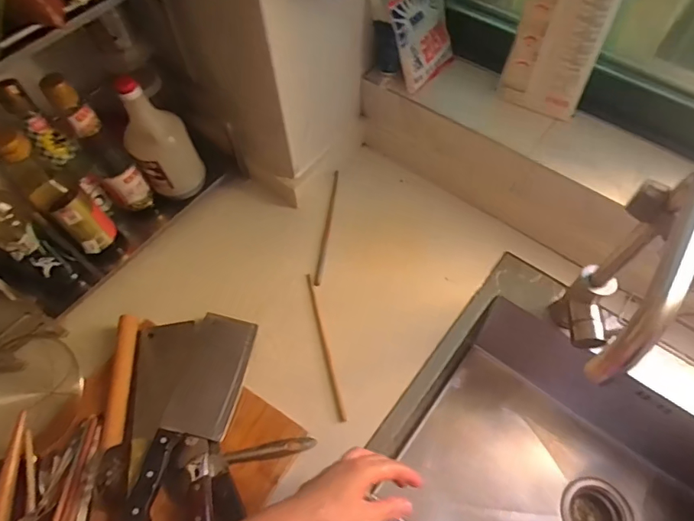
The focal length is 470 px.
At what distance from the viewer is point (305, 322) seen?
0.719 metres

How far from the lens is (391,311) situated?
74.0cm

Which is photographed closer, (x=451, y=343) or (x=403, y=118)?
(x=451, y=343)

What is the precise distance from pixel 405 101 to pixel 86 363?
2.125 feet

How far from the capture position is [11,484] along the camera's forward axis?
56.3cm

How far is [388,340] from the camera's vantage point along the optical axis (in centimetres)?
71.7

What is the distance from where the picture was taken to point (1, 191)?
1.880ft

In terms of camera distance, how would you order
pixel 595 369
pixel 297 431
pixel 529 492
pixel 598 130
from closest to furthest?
pixel 595 369, pixel 297 431, pixel 598 130, pixel 529 492

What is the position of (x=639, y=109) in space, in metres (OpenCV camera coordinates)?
(0.417, -0.215, 0.662)

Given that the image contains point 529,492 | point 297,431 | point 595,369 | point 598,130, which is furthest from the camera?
point 529,492

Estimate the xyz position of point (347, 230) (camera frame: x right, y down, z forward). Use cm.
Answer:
(0.0, -5.1, 79.1)

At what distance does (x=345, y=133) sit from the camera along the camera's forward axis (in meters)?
0.815

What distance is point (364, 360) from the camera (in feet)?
2.282

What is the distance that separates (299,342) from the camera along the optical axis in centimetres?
70.2

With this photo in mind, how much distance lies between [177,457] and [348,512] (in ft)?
0.864

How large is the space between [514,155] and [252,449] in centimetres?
57.8

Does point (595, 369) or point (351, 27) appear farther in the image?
point (351, 27)

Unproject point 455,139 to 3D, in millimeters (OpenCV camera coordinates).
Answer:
(176, -195, 752)

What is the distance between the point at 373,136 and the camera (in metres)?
0.849

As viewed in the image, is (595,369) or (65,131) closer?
(595,369)

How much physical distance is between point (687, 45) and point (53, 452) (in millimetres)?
1500

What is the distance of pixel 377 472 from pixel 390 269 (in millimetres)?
368

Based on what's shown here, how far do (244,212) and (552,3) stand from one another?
21.71 inches
